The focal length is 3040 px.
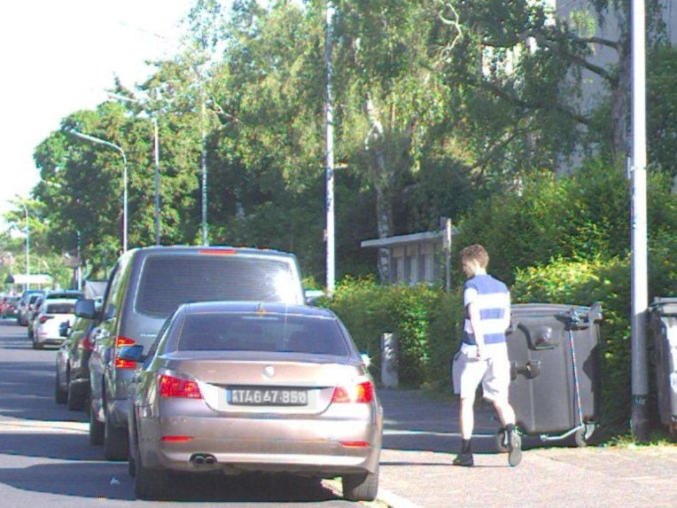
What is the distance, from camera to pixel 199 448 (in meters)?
21.7

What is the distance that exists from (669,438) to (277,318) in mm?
5936

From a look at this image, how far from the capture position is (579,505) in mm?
21624

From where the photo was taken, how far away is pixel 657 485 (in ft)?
75.4

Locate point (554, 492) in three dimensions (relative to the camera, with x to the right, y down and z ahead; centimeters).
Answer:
(165, 182, 2324)

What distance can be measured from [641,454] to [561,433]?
973 mm

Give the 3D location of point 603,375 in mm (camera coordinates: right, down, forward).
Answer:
(2401, 1095, 27425)

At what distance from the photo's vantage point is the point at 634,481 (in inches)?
932

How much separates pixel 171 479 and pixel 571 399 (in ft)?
20.1

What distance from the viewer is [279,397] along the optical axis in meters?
21.8

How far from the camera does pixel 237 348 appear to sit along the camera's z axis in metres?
22.4

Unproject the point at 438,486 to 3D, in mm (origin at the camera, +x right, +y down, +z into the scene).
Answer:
(795, 1851, 24306)

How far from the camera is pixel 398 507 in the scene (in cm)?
2258

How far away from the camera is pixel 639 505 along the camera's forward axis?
2131 cm

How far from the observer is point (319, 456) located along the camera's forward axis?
21.7 metres
